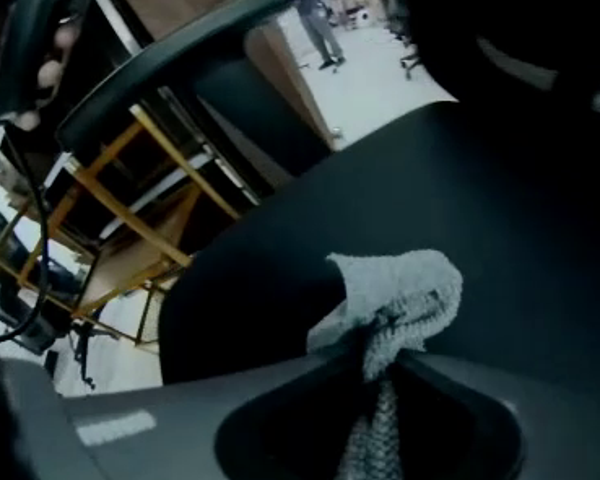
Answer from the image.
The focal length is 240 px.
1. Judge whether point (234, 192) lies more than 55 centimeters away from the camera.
yes
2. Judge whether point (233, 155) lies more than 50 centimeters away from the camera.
yes
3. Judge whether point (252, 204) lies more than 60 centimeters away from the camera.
yes
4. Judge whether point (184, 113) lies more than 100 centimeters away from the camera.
no
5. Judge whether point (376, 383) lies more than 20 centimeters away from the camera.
no
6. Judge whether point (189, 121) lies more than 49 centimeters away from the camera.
yes
